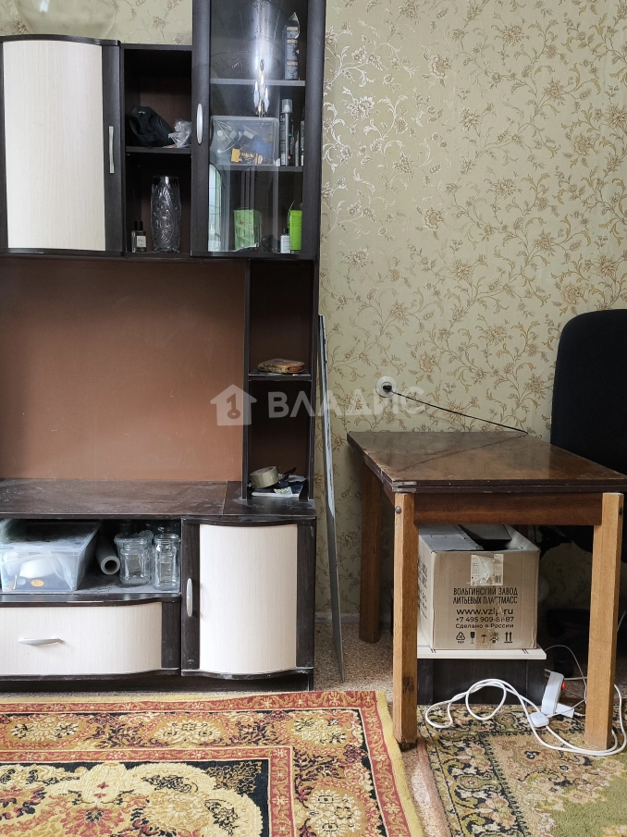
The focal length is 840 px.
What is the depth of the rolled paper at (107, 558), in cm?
284.6
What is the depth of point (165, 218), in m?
2.66
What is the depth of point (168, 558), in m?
2.57
